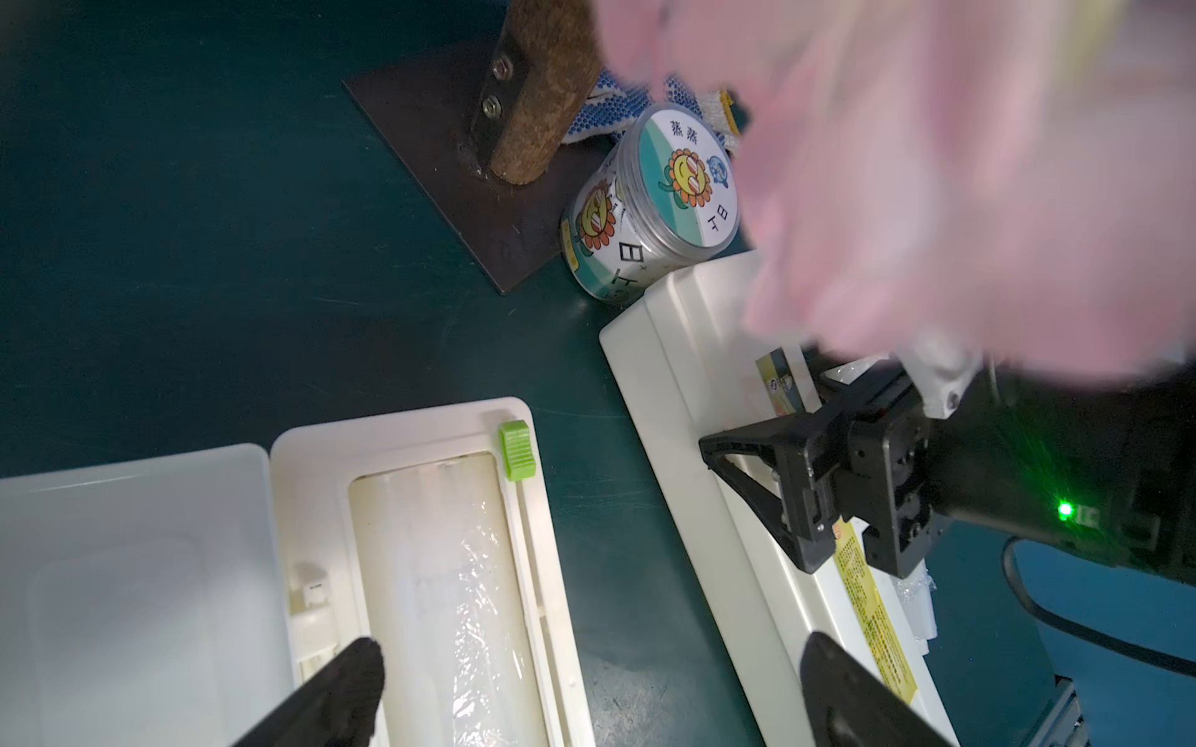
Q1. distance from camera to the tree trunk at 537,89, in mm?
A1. Its depth is about 208 mm.

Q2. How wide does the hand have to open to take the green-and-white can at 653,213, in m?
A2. Approximately 0.079 m.

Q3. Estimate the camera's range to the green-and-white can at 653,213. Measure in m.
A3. That's 0.216 m.

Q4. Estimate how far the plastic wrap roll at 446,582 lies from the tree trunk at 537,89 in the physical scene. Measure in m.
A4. Somewhere around 0.218 m.

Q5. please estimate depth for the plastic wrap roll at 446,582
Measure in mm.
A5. It's 161 mm away.

